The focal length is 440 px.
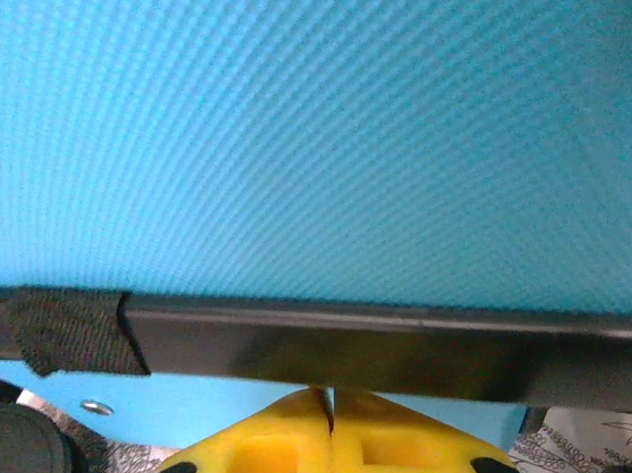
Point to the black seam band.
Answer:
(392, 351)

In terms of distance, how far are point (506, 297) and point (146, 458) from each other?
0.593 ft

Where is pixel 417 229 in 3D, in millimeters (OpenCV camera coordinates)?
(15, -1, 64)

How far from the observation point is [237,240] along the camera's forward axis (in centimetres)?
7.0

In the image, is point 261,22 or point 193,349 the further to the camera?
point 193,349

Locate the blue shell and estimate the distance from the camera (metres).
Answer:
[324, 130], 0.057 metres

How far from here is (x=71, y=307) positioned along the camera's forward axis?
3.18 inches

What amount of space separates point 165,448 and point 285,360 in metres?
0.14

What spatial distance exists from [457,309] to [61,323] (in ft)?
0.23

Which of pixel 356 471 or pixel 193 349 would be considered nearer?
pixel 356 471

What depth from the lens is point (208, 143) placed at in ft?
0.20

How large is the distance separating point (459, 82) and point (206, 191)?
3.8cm

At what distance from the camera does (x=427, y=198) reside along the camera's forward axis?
0.06m

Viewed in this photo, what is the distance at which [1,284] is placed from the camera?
0.09m

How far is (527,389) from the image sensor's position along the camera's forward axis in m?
0.08

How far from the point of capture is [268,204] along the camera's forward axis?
2.56 inches

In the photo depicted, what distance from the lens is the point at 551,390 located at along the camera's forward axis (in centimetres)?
7.6

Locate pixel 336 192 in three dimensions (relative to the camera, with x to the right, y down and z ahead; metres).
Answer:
(0.003, -0.006, 0.062)
